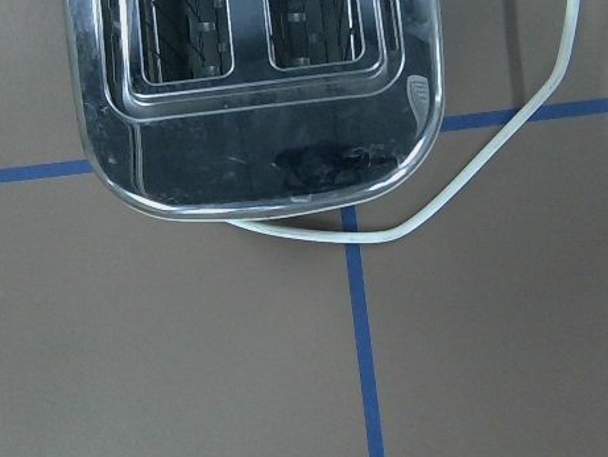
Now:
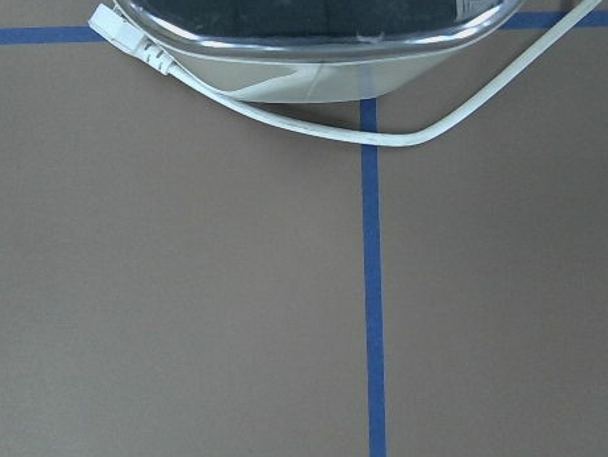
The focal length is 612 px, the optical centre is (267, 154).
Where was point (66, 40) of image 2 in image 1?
[83, 171]
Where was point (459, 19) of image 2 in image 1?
[371, 177]
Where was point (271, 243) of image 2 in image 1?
[272, 339]
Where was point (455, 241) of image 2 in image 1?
[439, 325]
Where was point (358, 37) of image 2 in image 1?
[291, 199]
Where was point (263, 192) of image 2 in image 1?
[261, 292]
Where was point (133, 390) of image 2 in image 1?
out of view
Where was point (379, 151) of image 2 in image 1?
[361, 247]
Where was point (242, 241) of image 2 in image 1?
[245, 338]
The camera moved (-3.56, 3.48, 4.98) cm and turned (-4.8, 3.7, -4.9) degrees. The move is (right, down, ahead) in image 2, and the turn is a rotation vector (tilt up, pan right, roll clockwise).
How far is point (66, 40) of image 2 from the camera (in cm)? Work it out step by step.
Same point in image 1: (83, 171)
Lens distortion: small
Corrected for the turn = (83, 171) rotated by (4.8, -3.7, 4.9) degrees = (40, 102)
Parallax in y = 102 − 40 = 62 px
Pixels from centre = 102 − 154 = -52 px
Depth = (focal length × move down − pixels from centre × move ahead) / parallax = (612 × 3.48 − (-52) × 4.98) / 62 = (2129.76 − (-258.96)) / 62 = 2388.72 / 62 = 38.5 cm
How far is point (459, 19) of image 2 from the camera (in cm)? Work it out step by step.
Same point in image 1: (371, 177)
Lens distortion: small
Corrected for the turn = (371, 177) rotated by (4.8, -3.7, 4.9) degrees = (331, 133)
Parallax in x = 331 − 459 = -128 px
Pixels from centre = 331 − 267 = 64 px
Depth = (focal length × move right − pixels from centre × move ahead) / parallax = (612 × (-3.56) − 64 × 4.98) / (-128) = (-2178.72 − 318.72) / (-128) = -2497.44 / (-128) = 19.5 cm
